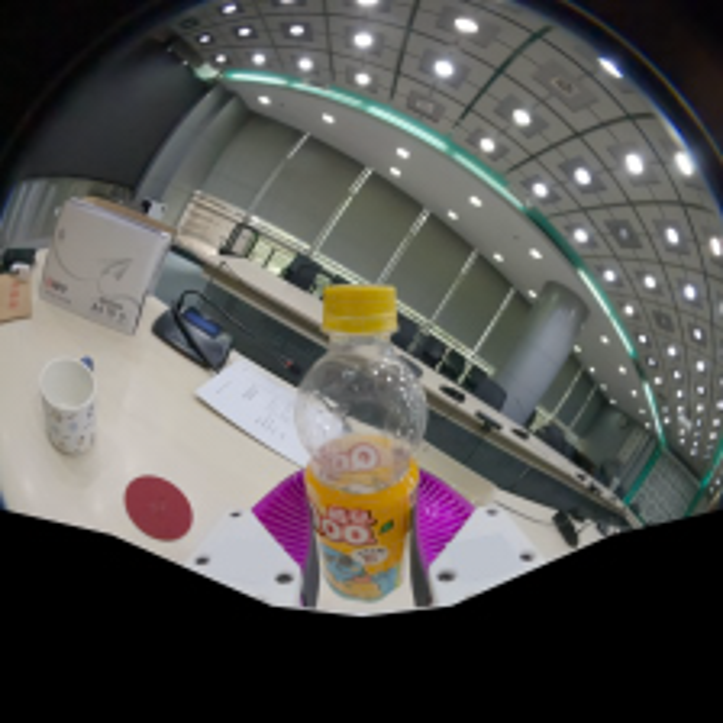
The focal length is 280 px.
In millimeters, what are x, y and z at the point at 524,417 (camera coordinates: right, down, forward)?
(2662, 939, 4003)

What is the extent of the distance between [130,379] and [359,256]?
5121 millimetres

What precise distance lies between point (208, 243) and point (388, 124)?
12.270ft

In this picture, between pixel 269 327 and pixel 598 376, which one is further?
pixel 598 376

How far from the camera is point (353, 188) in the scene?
14.814ft

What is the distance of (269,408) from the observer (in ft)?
1.80

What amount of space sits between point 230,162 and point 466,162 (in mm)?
4072

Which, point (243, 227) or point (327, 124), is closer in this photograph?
point (327, 124)

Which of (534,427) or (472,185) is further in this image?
(534,427)

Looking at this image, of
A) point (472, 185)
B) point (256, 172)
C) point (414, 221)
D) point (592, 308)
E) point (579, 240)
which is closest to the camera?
point (579, 240)

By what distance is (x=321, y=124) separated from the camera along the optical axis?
325.5 centimetres

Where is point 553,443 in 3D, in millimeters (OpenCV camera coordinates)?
(2810, 1220, 3291)

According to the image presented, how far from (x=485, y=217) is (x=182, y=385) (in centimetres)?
453.1

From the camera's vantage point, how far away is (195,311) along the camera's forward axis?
600 mm

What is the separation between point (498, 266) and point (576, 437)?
694.4cm

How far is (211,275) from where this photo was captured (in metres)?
1.53

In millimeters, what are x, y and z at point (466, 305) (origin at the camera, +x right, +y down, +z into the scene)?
(2292, -1220, 5822)

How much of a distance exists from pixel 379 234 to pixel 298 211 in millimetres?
1568

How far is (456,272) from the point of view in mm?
5518

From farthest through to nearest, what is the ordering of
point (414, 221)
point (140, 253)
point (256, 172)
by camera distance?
point (414, 221)
point (256, 172)
point (140, 253)

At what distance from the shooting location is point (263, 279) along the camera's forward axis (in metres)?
1.94

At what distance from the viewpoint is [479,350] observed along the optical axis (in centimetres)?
627.6

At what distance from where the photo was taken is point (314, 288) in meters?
4.76
